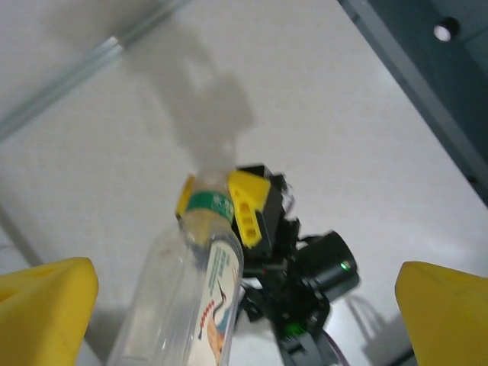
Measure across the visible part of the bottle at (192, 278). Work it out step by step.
Real span ≈ 6.8 cm
Edge pixels: (146, 261), (238, 296)
Apparent span = √((238 − 146)² + (296 − 261)²) = 98 px
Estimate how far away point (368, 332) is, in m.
0.715
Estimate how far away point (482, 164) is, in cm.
268.6
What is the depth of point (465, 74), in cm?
267.1
